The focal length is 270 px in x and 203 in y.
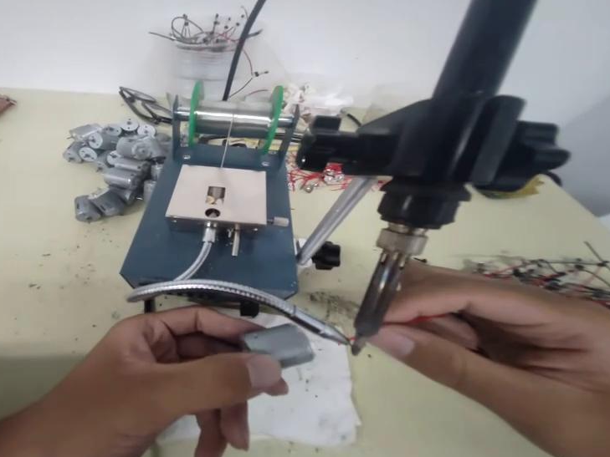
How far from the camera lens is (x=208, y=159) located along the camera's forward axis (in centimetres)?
22.7

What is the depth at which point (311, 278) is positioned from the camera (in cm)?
26.6

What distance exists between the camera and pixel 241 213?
0.566 ft

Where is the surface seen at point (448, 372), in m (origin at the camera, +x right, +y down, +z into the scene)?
(0.051, 0.074, 0.142)

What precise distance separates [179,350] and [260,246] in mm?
98

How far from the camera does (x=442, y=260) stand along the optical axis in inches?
12.87

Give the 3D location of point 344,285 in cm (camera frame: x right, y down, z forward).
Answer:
(3.0, 6.5, 27.4)

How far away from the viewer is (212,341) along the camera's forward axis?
0.539 feet

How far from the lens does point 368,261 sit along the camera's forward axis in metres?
0.30

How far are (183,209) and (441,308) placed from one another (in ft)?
0.46

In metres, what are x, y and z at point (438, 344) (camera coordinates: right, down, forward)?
(0.050, 0.063, 0.147)

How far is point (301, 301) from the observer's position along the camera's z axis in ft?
0.83

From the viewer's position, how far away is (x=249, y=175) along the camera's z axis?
195 millimetres

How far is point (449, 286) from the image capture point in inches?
6.16
